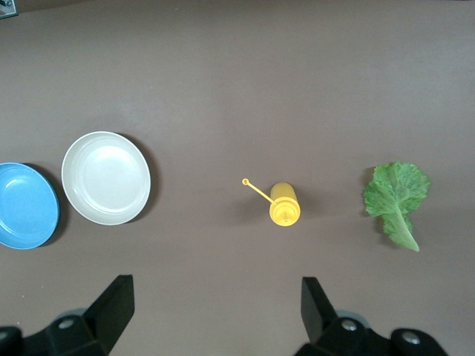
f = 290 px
The axial distance from the jaws to the yellow squeeze bottle is 0.272 metres.
Relative to my fingers, the yellow squeeze bottle is on my right.
